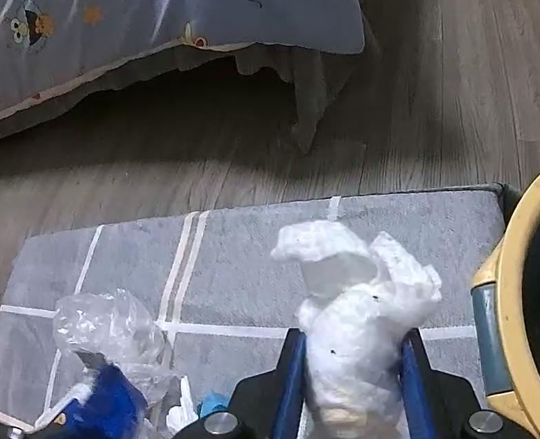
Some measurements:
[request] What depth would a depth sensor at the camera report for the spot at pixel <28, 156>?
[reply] 43.3 inches
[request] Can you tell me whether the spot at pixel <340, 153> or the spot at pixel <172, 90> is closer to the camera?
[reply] The spot at pixel <340, 153>
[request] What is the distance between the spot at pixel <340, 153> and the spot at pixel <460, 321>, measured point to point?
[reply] 18.3 inches
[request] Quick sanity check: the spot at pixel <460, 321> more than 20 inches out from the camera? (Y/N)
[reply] N
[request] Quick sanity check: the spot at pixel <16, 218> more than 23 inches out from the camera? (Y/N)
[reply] Y
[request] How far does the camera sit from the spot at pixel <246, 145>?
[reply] 29.9 inches
